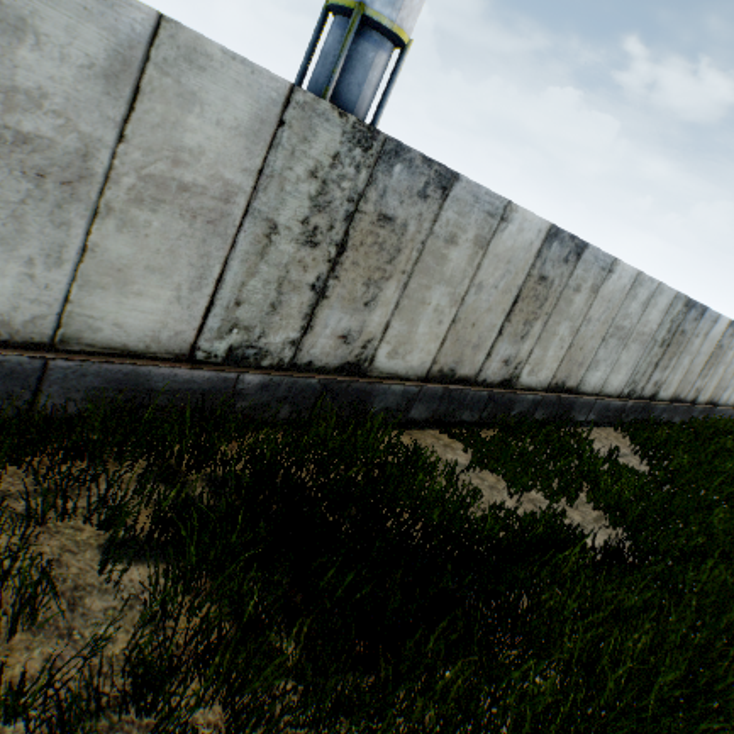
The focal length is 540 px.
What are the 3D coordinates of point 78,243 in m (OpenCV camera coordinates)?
(-2.36, -1.05, 4.58)

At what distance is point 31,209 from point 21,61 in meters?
1.06

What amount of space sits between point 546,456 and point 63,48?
27.4ft

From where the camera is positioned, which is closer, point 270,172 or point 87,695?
point 87,695

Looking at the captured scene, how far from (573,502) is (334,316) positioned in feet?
15.8

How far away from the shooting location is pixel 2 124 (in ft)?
12.7

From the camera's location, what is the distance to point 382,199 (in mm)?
6035

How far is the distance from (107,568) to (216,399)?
2167 millimetres

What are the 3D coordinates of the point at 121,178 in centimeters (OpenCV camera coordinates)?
(-201, -157, 447)

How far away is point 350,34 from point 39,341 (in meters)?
23.0

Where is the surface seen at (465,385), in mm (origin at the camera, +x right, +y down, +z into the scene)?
(1650, 260, 8965)

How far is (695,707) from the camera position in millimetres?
4903

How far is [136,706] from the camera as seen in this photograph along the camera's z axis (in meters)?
3.52

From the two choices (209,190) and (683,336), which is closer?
(209,190)

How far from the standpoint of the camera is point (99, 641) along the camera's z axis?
12.6ft

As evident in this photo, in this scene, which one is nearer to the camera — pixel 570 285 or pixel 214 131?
pixel 214 131

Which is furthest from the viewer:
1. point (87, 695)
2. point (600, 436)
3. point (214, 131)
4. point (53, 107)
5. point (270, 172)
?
point (600, 436)

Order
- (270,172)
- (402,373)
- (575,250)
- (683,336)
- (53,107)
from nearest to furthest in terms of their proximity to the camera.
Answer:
(53,107) < (270,172) < (402,373) < (575,250) < (683,336)

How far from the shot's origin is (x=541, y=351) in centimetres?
987

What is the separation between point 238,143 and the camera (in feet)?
15.8

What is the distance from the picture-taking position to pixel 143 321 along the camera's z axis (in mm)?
5259

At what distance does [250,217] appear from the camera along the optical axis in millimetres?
5276

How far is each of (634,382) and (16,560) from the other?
13.1m
